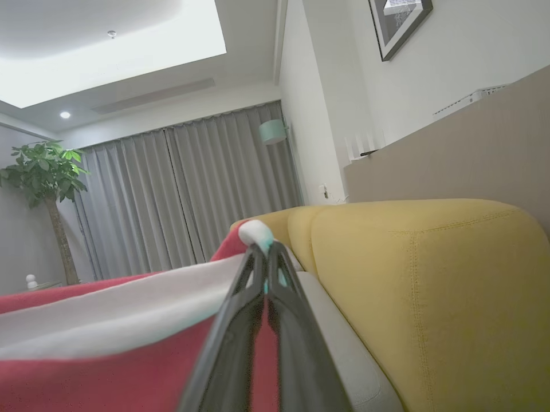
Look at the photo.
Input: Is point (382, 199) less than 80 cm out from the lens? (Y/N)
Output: N
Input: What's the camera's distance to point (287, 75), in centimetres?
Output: 298 cm
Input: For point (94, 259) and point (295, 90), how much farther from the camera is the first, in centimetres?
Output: 89 cm
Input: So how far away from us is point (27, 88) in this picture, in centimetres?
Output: 269 cm
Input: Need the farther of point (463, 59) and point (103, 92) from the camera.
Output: point (103, 92)
